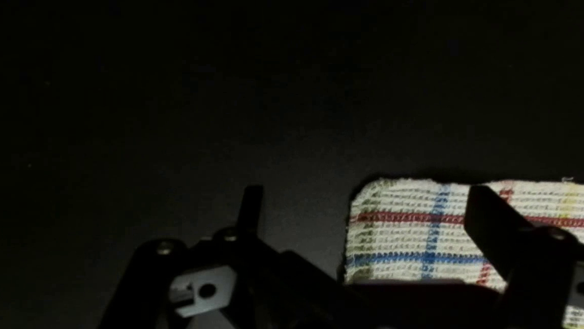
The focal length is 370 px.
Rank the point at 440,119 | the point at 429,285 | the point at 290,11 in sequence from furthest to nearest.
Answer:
the point at 440,119 → the point at 290,11 → the point at 429,285

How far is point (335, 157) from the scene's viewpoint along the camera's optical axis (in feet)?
0.736

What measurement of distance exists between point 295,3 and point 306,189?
0.346 feet

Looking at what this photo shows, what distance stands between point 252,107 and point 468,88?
0.127 meters

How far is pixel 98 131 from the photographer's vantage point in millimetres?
211

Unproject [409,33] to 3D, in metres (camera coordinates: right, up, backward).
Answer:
(0.066, 0.073, -0.207)

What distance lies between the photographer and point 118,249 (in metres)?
0.231

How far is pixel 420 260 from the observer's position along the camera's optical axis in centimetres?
24.8

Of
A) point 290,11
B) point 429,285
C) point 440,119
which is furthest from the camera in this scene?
point 440,119

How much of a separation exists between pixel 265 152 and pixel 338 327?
0.155m

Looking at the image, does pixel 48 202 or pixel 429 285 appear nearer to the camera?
pixel 429 285

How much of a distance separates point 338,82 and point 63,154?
16.1cm

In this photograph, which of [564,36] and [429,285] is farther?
[564,36]

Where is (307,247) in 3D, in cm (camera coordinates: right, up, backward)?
(1.0, -5.4, -24.1)

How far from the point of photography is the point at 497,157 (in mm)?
231

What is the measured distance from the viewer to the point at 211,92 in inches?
8.22

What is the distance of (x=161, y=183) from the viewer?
221 mm

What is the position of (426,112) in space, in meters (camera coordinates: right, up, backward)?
(0.080, 0.031, -0.220)

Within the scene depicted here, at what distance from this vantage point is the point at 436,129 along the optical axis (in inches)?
8.81

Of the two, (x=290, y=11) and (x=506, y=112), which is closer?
(x=290, y=11)

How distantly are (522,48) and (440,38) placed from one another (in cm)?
5.0

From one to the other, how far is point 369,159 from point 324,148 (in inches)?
1.14

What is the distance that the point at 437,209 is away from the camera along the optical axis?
237 millimetres
